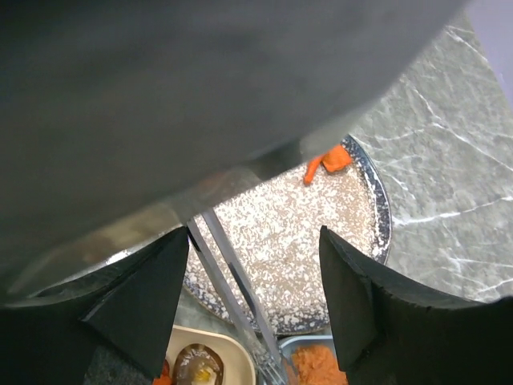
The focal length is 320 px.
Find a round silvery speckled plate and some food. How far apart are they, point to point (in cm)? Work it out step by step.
Round silvery speckled plate: at (273, 220), depth ≈ 36.1 cm
Food: at (198, 365), depth ≈ 28.8 cm
Offset in the image plane ≈ 14.5 cm
Depth offset = 36.1 - 28.8 = 7.3 cm
Total distance = √(offset in the image plane² + depth offset²) = √(14.5² + 7.3²) = 16.2 cm
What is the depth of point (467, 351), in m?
0.045
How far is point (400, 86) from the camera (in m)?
0.492
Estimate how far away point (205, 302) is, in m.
0.302
